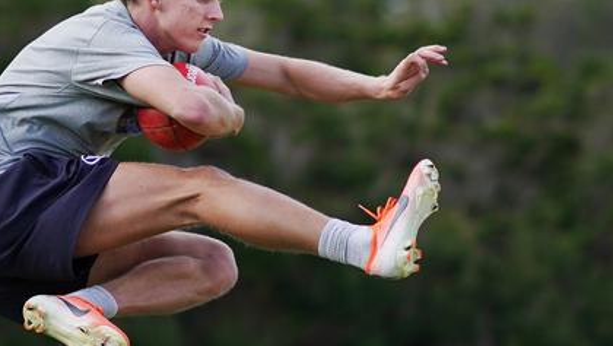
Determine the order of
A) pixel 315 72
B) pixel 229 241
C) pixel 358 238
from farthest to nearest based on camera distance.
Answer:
pixel 229 241 > pixel 315 72 > pixel 358 238

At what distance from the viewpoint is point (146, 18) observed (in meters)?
12.9

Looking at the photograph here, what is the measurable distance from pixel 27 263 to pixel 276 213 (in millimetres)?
1243

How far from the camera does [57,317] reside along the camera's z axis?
1247cm

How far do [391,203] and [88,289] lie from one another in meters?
1.60

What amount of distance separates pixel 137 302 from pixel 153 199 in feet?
4.32

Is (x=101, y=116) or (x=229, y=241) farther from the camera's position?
(x=229, y=241)

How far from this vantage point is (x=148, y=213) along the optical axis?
40.2 ft

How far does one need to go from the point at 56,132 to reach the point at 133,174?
0.63 metres

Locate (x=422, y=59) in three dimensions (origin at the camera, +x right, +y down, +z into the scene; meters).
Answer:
(0.42, -0.41, 13.12)

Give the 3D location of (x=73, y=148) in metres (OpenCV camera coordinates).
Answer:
(-0.84, -0.09, 13.06)

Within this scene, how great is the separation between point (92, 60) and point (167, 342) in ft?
204

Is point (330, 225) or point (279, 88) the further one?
point (279, 88)

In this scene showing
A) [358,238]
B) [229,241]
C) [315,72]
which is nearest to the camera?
[358,238]

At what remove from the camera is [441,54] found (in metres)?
13.1

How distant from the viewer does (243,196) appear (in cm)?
1190

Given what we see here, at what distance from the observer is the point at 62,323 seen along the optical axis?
1243cm

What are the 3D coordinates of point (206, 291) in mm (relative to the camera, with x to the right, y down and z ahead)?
(-382, 452, 13845)

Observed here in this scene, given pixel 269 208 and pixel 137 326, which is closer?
pixel 269 208

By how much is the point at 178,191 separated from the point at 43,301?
2.50 ft

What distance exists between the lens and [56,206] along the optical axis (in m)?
12.5

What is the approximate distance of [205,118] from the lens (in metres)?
11.8

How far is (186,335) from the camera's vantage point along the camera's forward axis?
7970 centimetres
